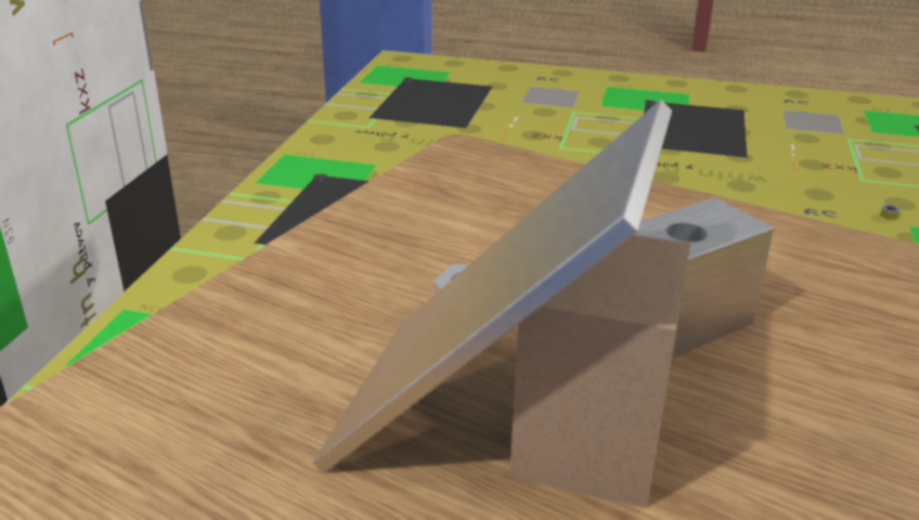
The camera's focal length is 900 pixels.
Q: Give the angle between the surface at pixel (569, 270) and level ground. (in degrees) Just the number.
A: 90
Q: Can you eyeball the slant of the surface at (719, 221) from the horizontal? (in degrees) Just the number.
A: 0
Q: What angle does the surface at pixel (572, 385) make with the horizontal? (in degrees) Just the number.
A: 90
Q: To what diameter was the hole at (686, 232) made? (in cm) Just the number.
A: 1.8
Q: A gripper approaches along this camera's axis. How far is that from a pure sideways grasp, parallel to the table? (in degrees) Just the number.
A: 30
